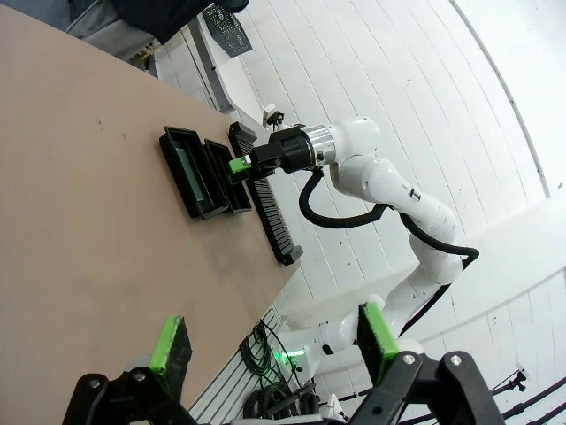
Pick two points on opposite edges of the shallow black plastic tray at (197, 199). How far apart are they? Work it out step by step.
True size ≈ 19.1 cm
Opposite edges: (174, 128), (211, 216)
Size in the image = √((211 − 174)² + (216 − 128)²) = 95 px
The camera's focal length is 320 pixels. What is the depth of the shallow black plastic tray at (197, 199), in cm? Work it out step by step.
Depth = focal length × true size / size in the image = 320 × 19.1 / 95 = 64.3 cm
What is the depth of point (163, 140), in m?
0.558
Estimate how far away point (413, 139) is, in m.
1.987
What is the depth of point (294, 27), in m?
2.120
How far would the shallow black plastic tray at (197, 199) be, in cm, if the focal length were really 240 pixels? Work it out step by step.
Depth = focal length × true size / size in the image = 240 × 19.1 / 95 = 48.3 cm
